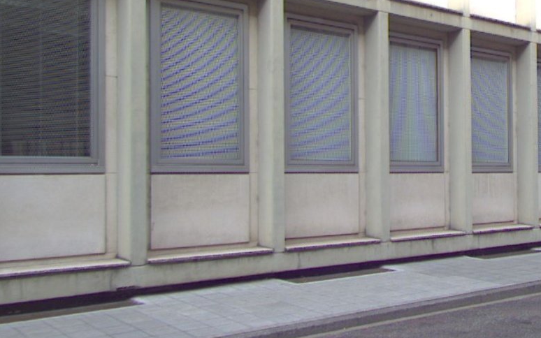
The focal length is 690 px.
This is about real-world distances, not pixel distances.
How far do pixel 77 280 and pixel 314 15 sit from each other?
4.86 metres

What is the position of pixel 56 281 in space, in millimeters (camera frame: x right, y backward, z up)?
(-2269, -8089, -1177)

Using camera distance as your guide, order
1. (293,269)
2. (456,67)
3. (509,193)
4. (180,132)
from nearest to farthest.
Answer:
(180,132) < (293,269) < (456,67) < (509,193)

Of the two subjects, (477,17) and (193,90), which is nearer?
(193,90)

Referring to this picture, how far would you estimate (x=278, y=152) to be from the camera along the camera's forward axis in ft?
31.7

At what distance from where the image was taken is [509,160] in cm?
1274

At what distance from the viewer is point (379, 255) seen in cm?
1056

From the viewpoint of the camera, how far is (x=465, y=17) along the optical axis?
1165cm

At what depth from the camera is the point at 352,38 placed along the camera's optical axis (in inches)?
423

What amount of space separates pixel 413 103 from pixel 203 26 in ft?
12.9

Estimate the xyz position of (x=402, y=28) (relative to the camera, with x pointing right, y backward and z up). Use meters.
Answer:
(2.19, -11.32, 2.25)

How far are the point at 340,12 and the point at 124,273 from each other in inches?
194

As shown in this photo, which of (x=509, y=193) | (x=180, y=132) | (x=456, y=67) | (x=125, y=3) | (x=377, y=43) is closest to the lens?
(x=125, y=3)

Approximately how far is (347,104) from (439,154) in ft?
7.02

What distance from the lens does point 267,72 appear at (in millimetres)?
9720

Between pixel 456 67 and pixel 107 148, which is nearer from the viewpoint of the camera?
pixel 107 148

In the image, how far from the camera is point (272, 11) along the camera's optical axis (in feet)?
31.5

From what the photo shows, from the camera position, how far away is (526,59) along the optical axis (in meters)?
12.8

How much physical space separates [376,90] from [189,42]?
303 centimetres

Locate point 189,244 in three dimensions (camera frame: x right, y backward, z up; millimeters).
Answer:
(-1013, -9295, -940)

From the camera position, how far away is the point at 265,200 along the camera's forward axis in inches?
384

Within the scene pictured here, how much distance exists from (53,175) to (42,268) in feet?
3.44

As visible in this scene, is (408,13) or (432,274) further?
(408,13)
